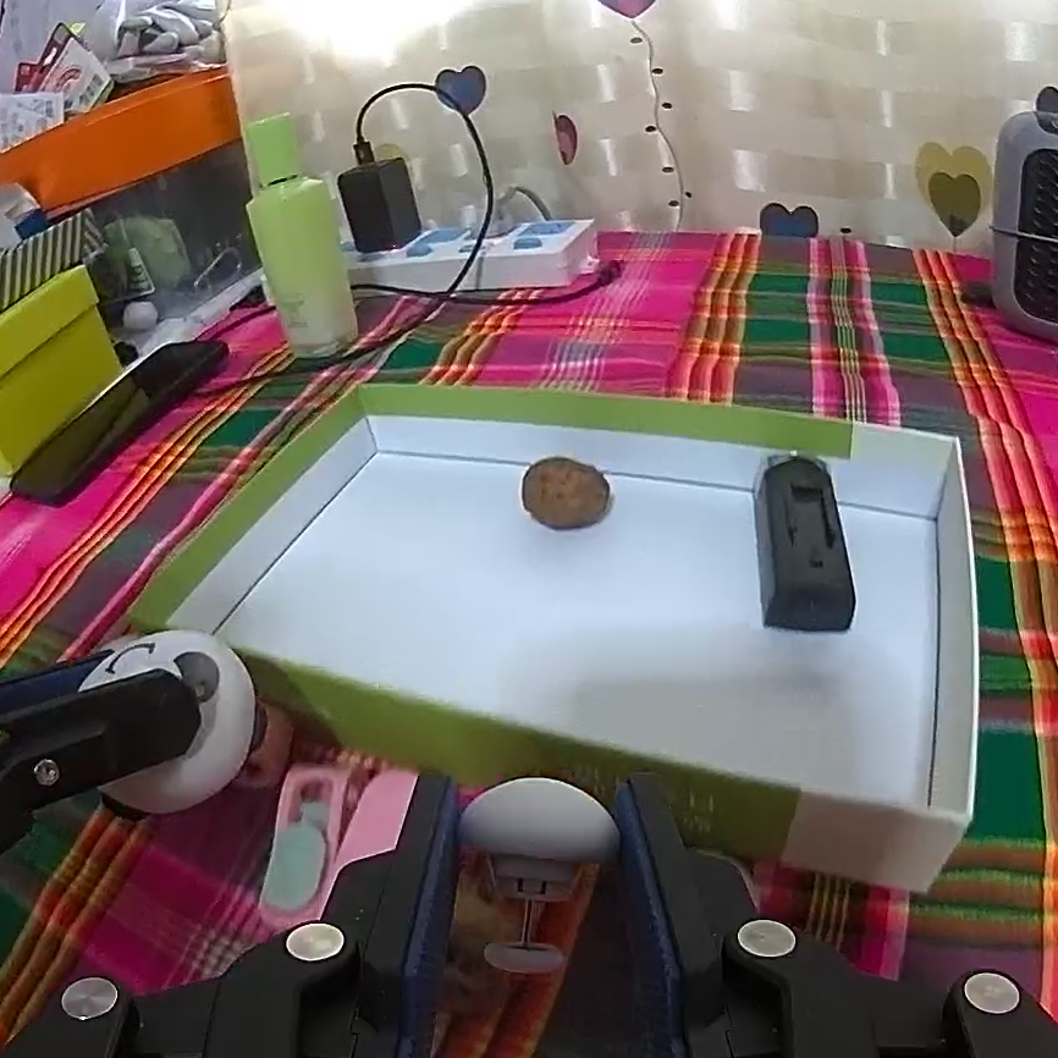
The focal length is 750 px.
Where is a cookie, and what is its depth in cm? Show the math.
Pixel: (566, 491)
Edge pixels: (522, 493), (610, 493)
Size in the image = 610 - 522 = 88 px
Real size ≈ 3.0 cm
Depth = focal length × real size / size in the image = 750 × 3.0 / 88 = 25.6 cm
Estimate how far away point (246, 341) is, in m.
0.489
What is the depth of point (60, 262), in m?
0.452
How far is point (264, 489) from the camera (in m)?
0.265
